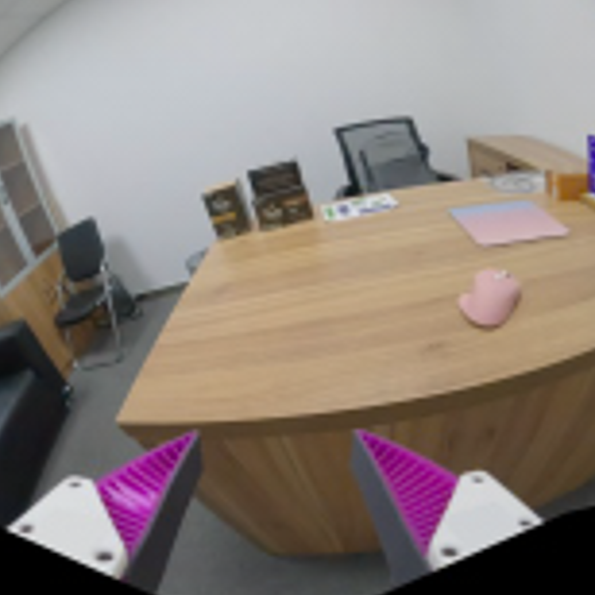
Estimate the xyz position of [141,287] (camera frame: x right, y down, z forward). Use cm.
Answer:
(-122.0, -8.1, 245.5)

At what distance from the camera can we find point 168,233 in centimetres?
222.1

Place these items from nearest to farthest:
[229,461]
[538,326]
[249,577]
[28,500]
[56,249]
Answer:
[538,326] → [229,461] → [249,577] → [28,500] → [56,249]

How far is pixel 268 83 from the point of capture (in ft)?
5.590

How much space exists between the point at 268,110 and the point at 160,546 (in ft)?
6.879

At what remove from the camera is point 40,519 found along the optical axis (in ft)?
0.184

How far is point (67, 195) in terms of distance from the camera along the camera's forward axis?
6.685ft

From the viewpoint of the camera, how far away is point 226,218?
2.963 ft

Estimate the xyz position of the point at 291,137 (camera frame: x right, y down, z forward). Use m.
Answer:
(-0.019, -0.967, 1.883)

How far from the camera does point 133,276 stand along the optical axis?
2.403 metres

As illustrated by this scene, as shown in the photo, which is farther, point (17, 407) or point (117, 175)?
point (117, 175)

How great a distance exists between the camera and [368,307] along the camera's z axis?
51.5cm

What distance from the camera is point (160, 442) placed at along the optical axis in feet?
1.419

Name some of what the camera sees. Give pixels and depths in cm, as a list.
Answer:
- office chair (388, 152): 143.8 cm
- pink mouse (488, 295): 41.1 cm
- large wooden desk (338, 338): 47.4 cm

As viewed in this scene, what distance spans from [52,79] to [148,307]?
1992 mm

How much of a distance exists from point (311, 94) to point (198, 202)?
3.299ft

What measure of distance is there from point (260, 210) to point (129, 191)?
1.665 metres

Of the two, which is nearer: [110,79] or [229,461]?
[229,461]
